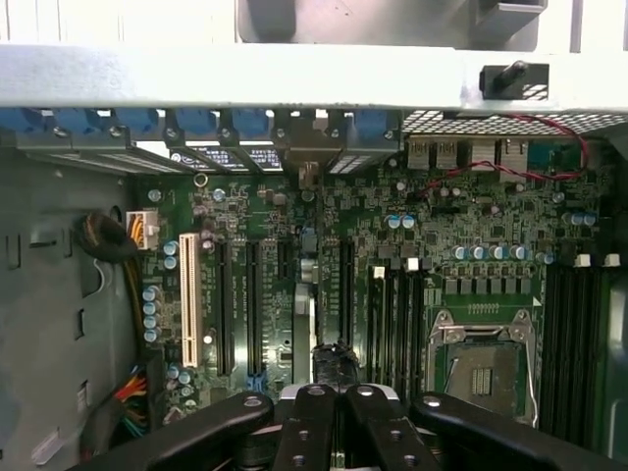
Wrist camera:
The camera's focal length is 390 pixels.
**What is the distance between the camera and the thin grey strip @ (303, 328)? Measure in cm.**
Around 19.3 cm.

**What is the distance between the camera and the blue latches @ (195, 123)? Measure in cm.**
Around 13.3 cm.

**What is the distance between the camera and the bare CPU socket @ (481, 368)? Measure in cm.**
Around 26.7 cm.

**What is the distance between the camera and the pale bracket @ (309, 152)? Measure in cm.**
Around 15.3 cm.

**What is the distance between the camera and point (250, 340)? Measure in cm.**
Around 26.0 cm.

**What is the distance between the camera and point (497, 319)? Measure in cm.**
Around 26.6 cm.

